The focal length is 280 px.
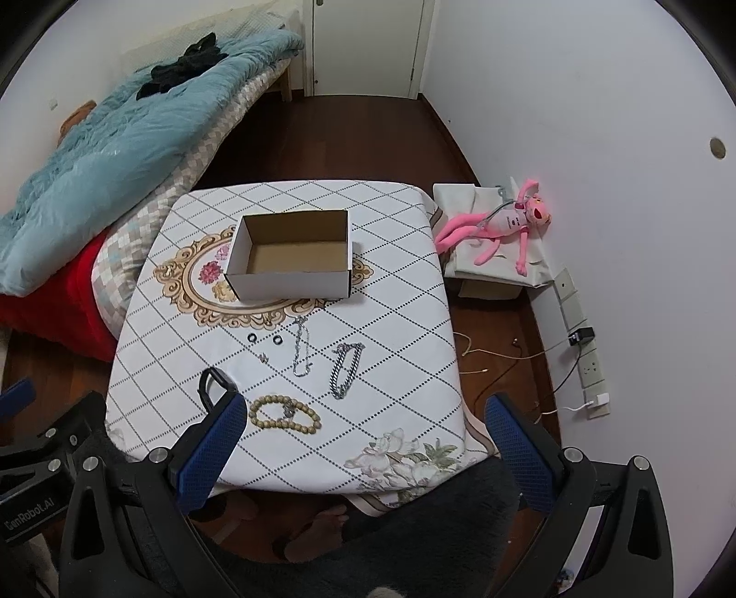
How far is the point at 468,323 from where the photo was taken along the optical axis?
0.92m

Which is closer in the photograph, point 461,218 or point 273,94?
point 461,218

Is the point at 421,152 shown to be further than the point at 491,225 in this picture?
Yes

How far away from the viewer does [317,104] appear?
1696 mm

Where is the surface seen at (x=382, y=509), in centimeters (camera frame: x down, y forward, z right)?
(29.9, 35.4, 2.5)

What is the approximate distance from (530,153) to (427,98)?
1457 millimetres

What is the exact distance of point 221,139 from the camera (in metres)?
0.74

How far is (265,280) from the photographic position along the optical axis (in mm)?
372

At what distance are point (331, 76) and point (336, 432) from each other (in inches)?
94.50

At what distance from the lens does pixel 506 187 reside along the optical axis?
0.90 m

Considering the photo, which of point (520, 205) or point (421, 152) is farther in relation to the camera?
point (421, 152)

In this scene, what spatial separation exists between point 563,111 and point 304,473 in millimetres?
1070

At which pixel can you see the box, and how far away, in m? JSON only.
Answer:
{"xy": [290, 255], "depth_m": 0.454}

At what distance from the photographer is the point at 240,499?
22.48 inches

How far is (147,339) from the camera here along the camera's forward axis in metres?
0.36

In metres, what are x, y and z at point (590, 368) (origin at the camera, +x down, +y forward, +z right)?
(0.152, 0.579, 0.606)

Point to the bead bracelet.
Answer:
(285, 413)

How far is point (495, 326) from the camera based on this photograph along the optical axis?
36.09 inches

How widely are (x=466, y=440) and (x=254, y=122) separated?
2099 mm
